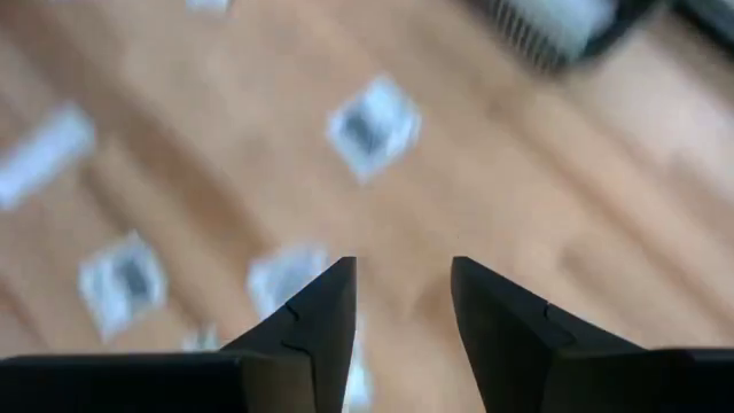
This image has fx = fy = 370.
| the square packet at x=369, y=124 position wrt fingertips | 0.014 m left, 0.017 m up, 0.172 m forward |
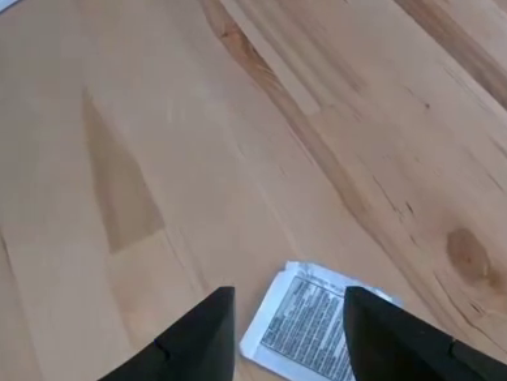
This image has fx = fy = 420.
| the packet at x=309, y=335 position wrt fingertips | 0.013 m right, 0.051 m down, 0.059 m forward |
